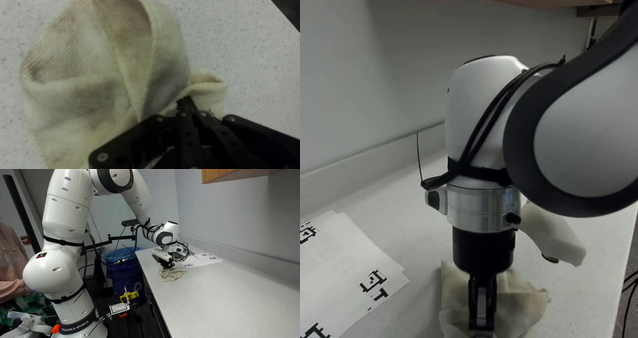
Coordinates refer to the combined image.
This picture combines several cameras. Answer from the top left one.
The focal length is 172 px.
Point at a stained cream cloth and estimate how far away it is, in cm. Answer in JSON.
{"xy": [100, 89], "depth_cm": 14.8}
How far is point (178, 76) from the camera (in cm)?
15.0
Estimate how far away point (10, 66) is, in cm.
12.7
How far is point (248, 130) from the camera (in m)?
0.108
